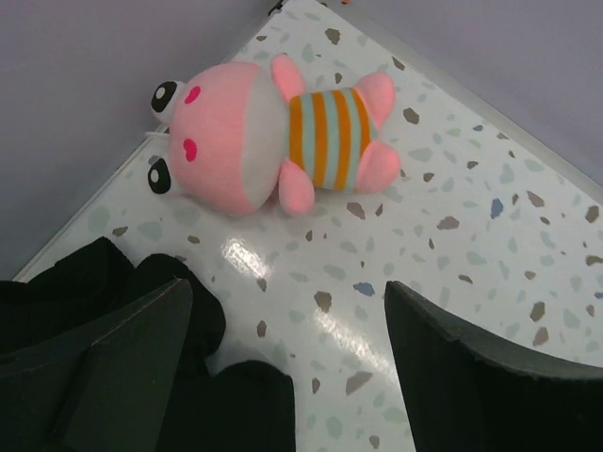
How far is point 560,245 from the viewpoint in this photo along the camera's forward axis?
0.354 meters

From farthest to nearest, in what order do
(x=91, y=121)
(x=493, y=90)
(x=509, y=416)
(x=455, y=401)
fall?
(x=493, y=90) → (x=91, y=121) → (x=455, y=401) → (x=509, y=416)

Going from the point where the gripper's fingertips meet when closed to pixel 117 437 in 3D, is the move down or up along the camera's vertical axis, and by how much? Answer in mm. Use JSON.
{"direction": "down", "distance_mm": 26}

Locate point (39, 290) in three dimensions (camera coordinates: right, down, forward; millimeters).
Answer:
(-184, 42, 249)

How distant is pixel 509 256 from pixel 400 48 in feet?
0.787

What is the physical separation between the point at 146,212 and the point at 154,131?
79 millimetres

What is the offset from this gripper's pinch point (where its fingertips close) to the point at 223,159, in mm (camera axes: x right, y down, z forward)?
(-50, -73, 107)

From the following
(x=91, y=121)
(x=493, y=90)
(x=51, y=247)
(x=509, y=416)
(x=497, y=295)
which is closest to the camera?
(x=509, y=416)

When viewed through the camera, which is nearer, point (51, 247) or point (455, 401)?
point (455, 401)

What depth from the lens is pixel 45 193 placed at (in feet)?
0.945

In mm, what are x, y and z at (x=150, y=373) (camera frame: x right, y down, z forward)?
(-46, 42, 107)

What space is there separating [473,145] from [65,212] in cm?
38.6

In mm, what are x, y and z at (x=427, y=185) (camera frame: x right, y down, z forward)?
(115, -41, 353)

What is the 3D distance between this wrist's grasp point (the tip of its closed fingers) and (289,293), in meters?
0.176

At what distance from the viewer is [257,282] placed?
320mm

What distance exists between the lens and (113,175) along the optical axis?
1.082 feet

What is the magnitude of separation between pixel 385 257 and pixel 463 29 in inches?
8.82

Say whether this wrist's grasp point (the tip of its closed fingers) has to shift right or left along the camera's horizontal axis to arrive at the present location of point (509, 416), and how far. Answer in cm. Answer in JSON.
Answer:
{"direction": "right", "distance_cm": 4.2}

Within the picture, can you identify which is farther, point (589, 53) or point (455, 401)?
point (589, 53)

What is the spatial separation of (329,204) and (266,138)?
0.100 metres

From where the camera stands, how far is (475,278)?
1.115 feet

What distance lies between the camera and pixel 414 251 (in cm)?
33.9

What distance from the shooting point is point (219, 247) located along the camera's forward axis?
32.3cm

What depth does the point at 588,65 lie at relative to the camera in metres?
0.293

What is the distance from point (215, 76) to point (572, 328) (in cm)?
38.1

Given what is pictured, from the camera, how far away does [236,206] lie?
0.283 metres

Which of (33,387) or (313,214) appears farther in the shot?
(313,214)
